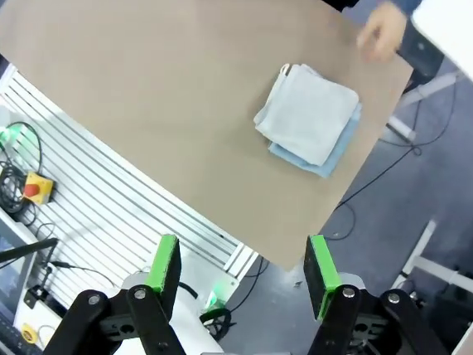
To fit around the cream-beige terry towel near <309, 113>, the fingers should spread 18 cm.
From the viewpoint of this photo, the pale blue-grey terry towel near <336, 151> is 63 cm away.
